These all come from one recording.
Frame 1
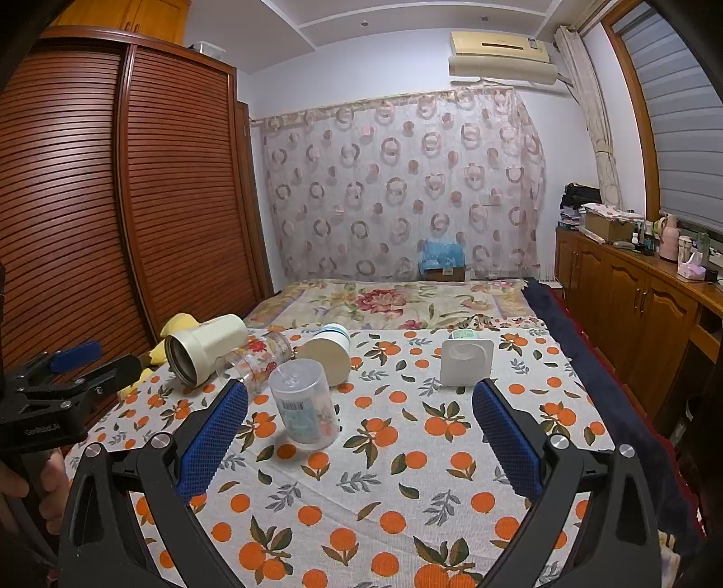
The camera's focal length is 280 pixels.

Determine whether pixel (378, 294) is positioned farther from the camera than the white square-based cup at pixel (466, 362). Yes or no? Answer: Yes
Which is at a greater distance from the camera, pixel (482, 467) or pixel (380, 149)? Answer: pixel (380, 149)
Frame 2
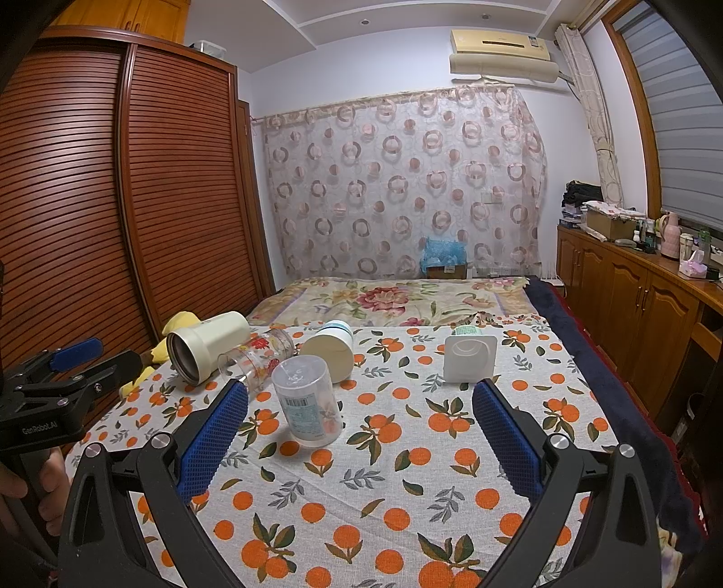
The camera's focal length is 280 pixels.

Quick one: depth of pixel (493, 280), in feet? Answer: 4.6
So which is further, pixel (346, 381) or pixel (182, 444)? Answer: pixel (346, 381)
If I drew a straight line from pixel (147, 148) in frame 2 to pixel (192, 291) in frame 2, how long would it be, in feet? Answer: 2.1
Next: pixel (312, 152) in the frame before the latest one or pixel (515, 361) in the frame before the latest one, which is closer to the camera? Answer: pixel (515, 361) in the frame before the latest one
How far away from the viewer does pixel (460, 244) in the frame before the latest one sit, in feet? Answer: 6.7
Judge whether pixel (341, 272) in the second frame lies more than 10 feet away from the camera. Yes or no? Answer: No
